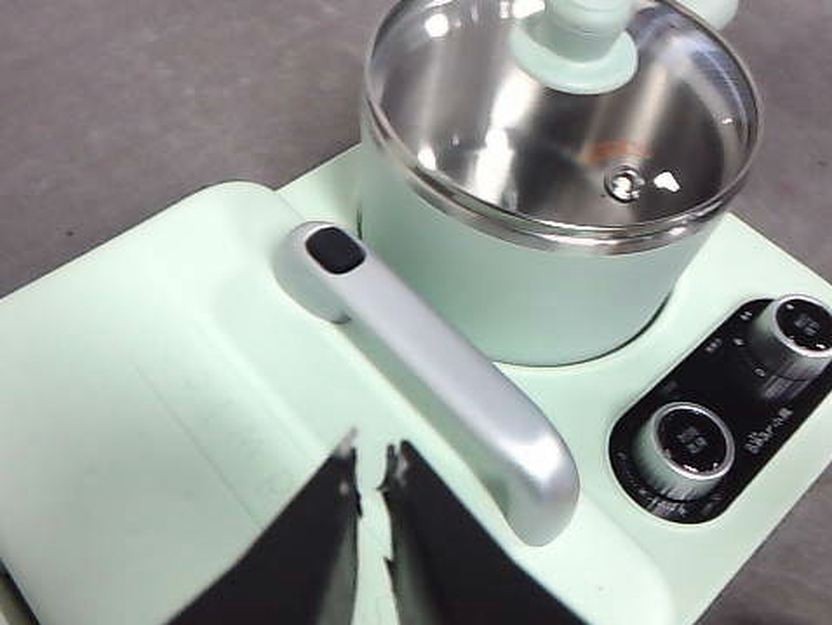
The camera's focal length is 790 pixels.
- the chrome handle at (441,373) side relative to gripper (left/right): right
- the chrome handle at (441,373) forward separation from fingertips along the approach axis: 11.9 cm
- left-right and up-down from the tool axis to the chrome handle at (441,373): 2.2 cm right and 4.9 cm down
